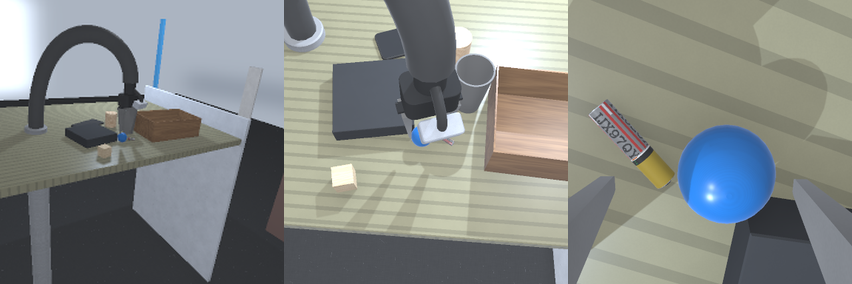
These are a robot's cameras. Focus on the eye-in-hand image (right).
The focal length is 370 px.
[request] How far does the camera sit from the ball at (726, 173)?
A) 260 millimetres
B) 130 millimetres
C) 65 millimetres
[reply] B) 130 millimetres
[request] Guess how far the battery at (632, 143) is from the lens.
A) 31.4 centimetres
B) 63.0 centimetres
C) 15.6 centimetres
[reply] C) 15.6 centimetres
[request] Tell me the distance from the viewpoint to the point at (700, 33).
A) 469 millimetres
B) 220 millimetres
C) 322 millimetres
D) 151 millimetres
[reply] D) 151 millimetres
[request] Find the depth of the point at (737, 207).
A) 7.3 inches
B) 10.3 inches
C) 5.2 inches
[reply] C) 5.2 inches
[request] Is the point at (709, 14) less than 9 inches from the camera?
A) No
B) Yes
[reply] B) Yes
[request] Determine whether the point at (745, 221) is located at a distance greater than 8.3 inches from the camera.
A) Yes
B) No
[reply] B) No
